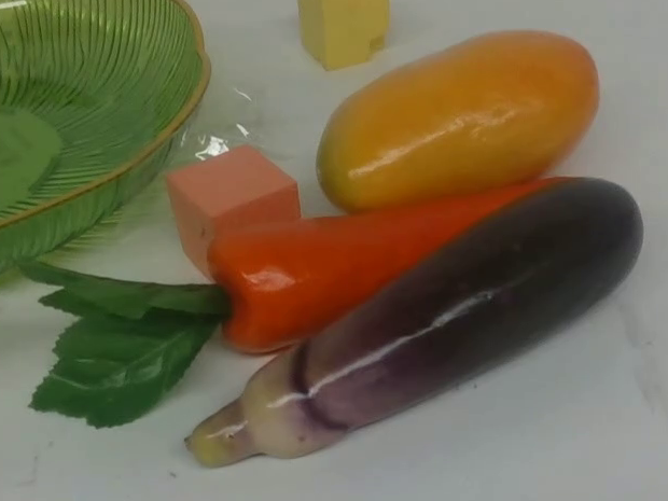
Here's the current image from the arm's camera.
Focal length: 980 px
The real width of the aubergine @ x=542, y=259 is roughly 4 cm.
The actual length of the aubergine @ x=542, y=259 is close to 16 cm.
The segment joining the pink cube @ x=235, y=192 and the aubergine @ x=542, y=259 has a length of 11 cm.
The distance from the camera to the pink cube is 34 cm.
